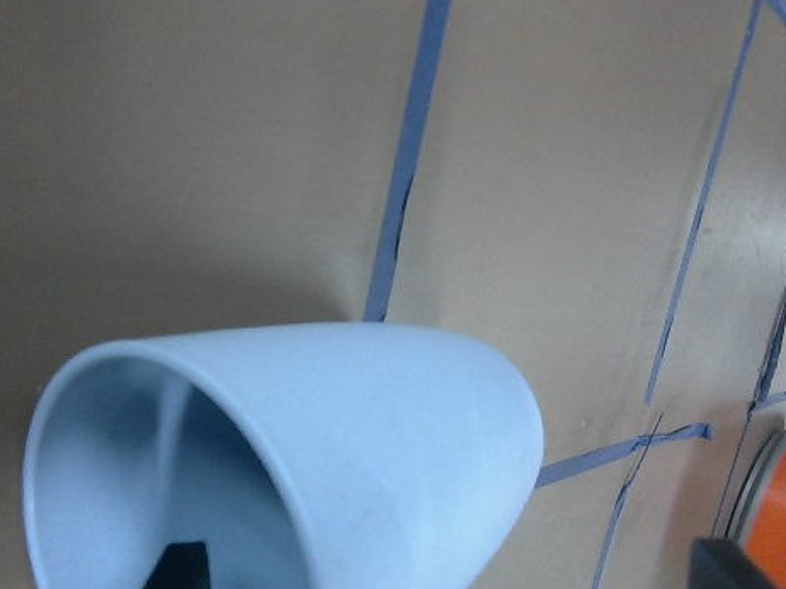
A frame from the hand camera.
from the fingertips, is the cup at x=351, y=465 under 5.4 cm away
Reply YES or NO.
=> YES
